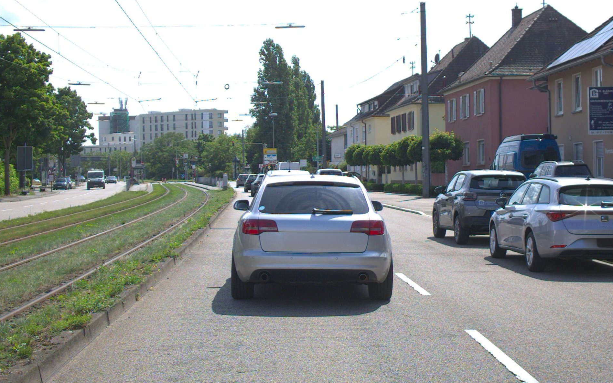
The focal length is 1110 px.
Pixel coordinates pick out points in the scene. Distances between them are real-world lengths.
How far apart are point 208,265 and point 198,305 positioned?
18.1ft

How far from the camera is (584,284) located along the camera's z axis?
15282 millimetres

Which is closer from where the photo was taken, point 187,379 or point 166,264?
point 187,379

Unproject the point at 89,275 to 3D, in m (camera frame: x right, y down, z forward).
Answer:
(-3.09, 1.19, 15.74)

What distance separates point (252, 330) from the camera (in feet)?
35.1

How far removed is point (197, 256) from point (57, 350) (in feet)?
35.7

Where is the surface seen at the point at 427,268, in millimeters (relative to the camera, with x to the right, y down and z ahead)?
(1937, 1218, 17706)

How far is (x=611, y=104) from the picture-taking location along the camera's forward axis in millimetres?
41278

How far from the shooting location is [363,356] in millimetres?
9141

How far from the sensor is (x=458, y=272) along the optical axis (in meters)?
17.1

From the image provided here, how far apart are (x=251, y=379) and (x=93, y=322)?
202 cm

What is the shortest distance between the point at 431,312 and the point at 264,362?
142 inches

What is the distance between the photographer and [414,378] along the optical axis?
826 centimetres

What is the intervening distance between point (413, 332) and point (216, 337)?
6.16 feet

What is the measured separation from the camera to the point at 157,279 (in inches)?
533

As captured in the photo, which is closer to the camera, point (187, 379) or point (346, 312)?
point (187, 379)

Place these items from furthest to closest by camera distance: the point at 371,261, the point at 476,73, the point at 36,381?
1. the point at 476,73
2. the point at 371,261
3. the point at 36,381

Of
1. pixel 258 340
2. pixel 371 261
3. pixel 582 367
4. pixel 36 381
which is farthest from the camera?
pixel 371 261

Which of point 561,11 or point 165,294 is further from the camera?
point 561,11

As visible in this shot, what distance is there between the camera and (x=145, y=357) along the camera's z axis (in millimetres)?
8976

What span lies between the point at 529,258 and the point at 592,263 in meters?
1.27

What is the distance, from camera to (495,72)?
61.9m

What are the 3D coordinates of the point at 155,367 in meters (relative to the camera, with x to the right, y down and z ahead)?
(-1.16, 1.34, 8.50)
